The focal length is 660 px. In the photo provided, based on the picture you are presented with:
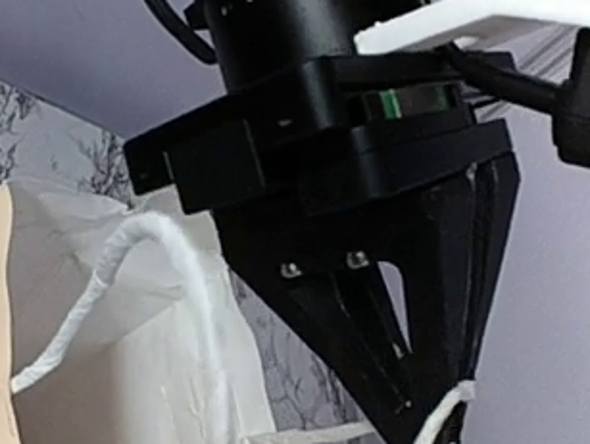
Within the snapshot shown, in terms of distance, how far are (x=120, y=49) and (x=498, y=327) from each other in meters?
0.550

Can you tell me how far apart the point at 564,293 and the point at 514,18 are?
633 mm

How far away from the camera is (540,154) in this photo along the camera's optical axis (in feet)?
2.587

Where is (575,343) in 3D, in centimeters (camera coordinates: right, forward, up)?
(30.1, 66.1, -13.0)

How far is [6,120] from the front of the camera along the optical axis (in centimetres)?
67.4

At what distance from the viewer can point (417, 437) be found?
0.171m

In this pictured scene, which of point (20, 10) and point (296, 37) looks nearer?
point (296, 37)

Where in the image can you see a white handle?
(212, 335)

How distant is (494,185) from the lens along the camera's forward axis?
0.542 ft

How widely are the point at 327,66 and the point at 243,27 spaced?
34 millimetres

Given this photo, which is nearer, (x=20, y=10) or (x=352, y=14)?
(x=352, y=14)

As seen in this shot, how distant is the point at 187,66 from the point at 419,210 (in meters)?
0.681

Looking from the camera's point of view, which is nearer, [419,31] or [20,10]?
[419,31]

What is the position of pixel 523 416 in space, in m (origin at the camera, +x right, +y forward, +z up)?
(0.250, 0.671, -0.209)

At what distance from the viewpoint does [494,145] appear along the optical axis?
0.162m

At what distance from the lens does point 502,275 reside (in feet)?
2.516

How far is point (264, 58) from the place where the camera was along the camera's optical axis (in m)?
0.154

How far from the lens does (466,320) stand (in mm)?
164
